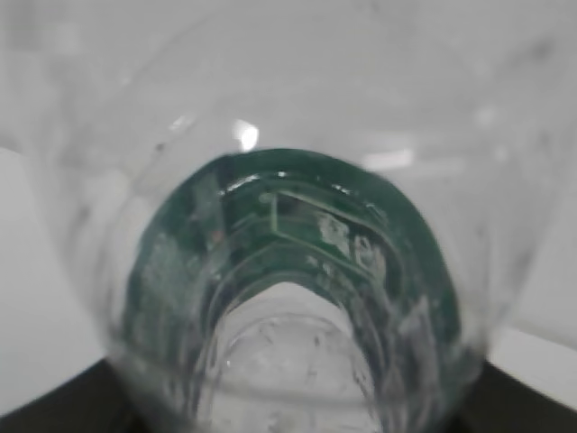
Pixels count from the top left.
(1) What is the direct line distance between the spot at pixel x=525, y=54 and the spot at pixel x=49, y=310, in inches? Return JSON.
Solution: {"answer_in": 15.9}
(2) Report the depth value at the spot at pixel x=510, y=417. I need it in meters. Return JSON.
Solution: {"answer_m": 0.061}
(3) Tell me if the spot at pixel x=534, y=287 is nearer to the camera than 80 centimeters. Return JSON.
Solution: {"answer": true}
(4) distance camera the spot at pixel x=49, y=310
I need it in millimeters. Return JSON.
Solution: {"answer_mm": 302}
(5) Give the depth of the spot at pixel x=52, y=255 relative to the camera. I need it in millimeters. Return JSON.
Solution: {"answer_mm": 352}
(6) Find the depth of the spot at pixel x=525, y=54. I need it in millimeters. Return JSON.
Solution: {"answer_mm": 359}
